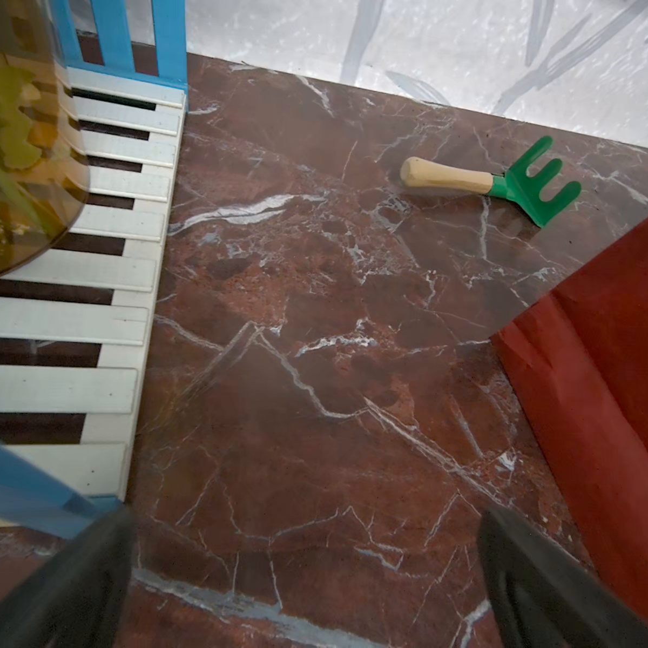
Left/right offset of the wooden handle at pixel column 420, row 171 with respect to the end effector?
Options: 95 millimetres right | 95 millimetres left

95 millimetres right

For the wooden handle at pixel column 420, row 171, give the up-or-down offset from the gripper's boresight in the wrist image.
Options: 56 millimetres up | 56 millimetres down

56 millimetres up

How far does the arm still need to advance before the fingertips are even with the wooden handle at pixel column 420, row 171?
Options: 688 millimetres | 1132 millimetres | 418 millimetres | 254 millimetres

254 millimetres

